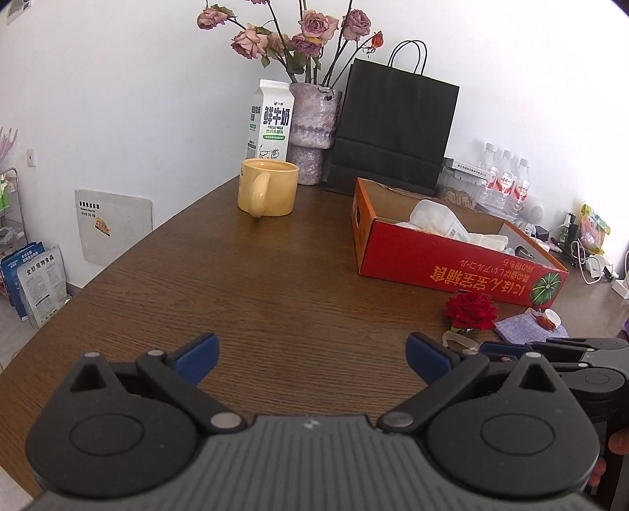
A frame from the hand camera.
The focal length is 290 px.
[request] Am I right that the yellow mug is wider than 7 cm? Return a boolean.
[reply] true
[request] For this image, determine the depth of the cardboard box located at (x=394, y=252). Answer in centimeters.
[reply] 32.3
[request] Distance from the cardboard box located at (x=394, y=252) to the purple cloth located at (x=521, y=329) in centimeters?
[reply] 18.3
